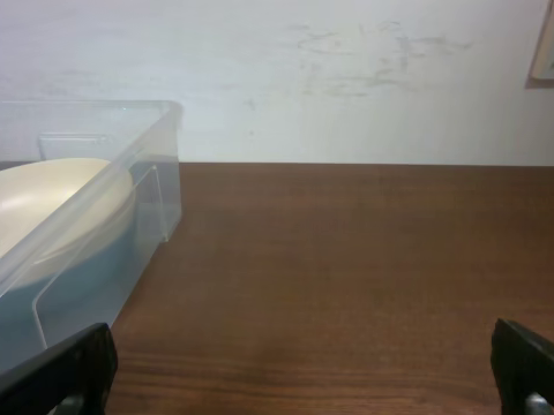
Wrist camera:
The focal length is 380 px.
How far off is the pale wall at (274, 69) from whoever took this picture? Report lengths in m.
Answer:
roughly 0.562 m
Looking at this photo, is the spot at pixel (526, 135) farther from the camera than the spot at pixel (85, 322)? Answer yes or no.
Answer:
yes
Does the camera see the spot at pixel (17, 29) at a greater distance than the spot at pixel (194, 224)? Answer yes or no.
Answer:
yes
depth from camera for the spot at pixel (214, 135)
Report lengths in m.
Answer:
roughly 0.618 m
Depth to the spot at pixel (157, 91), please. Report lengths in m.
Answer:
roughly 0.589 m
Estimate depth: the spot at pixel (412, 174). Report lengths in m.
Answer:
roughly 0.581 m
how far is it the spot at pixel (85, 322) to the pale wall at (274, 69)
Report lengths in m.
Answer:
roughly 0.425 m
